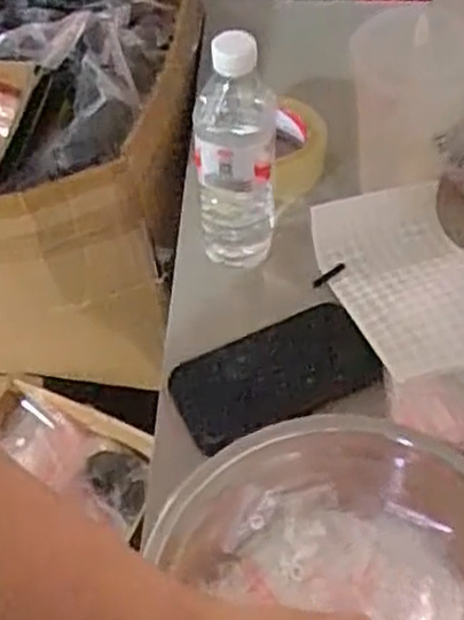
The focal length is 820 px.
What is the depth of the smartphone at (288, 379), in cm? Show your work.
Opposite edges: (179, 416), (364, 336)
True span parallel to the image plane ≈ 16.5 cm
Span in the image = √((364 − 179)² + (416 − 336)²) = 202 px
Depth = focal length × true span / span in the image = 820 × 16.5 / 202 = 67.0 cm
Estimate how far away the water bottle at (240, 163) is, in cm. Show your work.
Opposite edges: (235, 29), (234, 267)
True span parallel to the image plane ≈ 19.6 cm
Span in the image = √((235 − 234)² + (267 − 29)²) = 238 px
Depth = focal length × true span / span in the image = 820 × 19.6 / 238 = 67.5 cm
